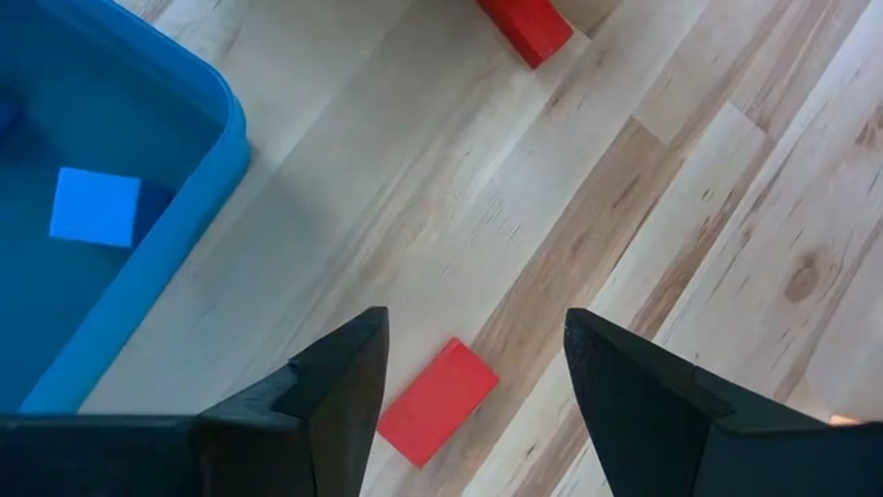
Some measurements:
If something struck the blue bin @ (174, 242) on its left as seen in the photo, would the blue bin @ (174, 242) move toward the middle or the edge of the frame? the middle
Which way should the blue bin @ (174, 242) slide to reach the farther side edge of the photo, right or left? right
